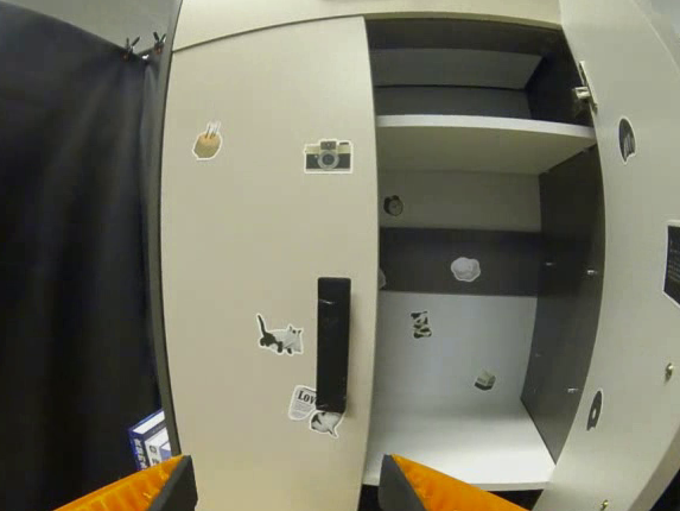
The camera sees the point at (108, 194) at a depth of 827 mm.
The range from the camera to the point at (297, 263) is 367 mm.
Out of the point at (354, 431) and the point at (392, 142), the one further from the camera is the point at (392, 142).
The Euclidean distance from the point at (459, 246) to the point at (443, 441) measures 347 mm.
Looking through the camera, the point at (443, 441) is about 462 mm away.
